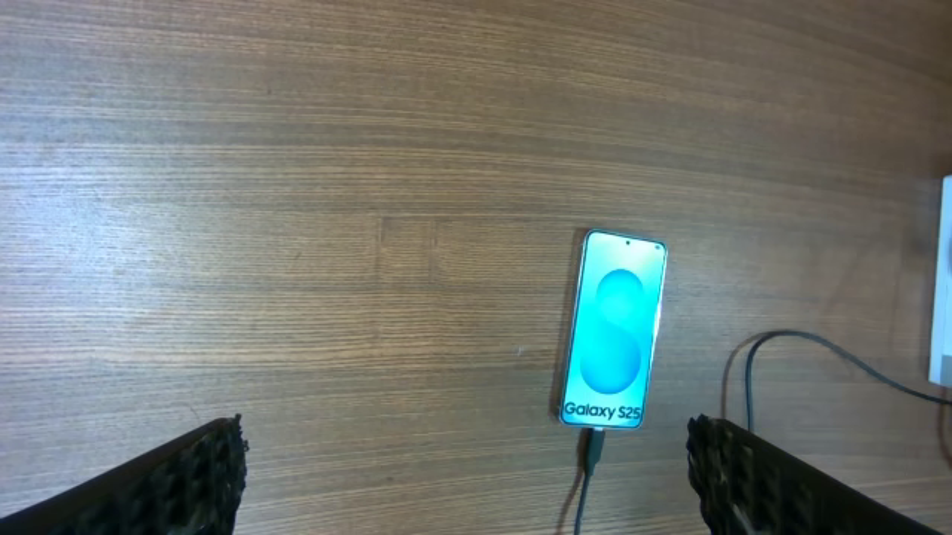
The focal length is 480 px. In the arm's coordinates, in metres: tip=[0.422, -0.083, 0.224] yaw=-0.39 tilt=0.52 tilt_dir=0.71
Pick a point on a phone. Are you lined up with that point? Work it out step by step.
Phone: pixel (616, 318)
Where the gripper would land: (384, 319)
Error right in the picture ≈ 0.172 m
Error up in the picture ≈ -0.001 m
Picture right, in the arm's axes = (cos(yaw), sin(yaw)) = (cos(-0.39), sin(-0.39)) = (0.925, -0.380)
Picture up, in the arm's axes = (-sin(yaw), cos(yaw)) = (0.380, 0.925)
Move = error right × picture right + error up × picture up = 0.172 × (0.925, -0.380) + (-0.001) × (0.380, 0.925) = (0.159, -0.066) m
Target = tip + move = (0.422, -0.083) + (0.159, -0.066) = (0.581, -0.149) m
Length of the move = √(0.159² + (-0.066)²) = 0.172 m
Lined up (within 0.02 m)? 0.172 ≥ 0.02, so no
